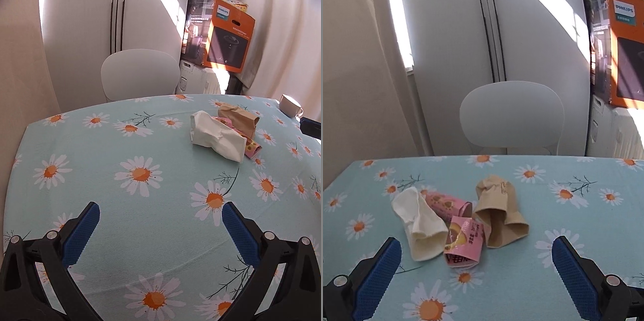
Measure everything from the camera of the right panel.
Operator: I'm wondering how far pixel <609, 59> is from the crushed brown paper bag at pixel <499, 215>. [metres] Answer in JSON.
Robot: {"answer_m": 0.823}
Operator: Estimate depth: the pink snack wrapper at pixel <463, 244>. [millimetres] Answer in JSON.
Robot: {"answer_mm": 201}
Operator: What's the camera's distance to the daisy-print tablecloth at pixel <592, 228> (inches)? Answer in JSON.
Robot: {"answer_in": 8.7}
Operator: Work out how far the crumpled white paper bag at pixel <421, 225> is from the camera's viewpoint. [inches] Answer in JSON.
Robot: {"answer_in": 8.4}
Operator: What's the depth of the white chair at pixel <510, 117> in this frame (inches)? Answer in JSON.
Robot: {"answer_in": 29.2}
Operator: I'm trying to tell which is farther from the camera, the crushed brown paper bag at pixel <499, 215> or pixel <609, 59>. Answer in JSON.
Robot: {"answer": "pixel <609, 59>"}
